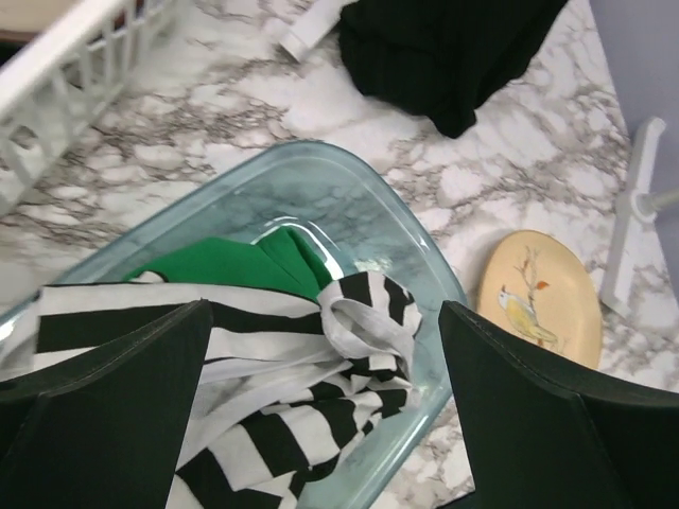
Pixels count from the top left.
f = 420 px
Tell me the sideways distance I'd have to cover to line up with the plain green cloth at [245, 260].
6.6cm to the left

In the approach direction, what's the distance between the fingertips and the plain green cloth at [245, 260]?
11.7cm

